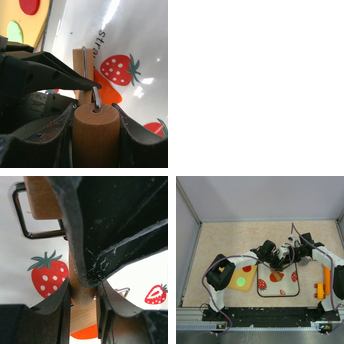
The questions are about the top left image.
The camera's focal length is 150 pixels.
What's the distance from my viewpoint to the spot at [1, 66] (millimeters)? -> 87 mm
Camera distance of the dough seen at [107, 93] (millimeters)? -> 245 mm
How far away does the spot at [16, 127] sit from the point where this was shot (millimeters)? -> 124 mm
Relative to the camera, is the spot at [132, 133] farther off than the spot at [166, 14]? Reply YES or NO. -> NO
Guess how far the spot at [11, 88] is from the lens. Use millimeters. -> 91 mm
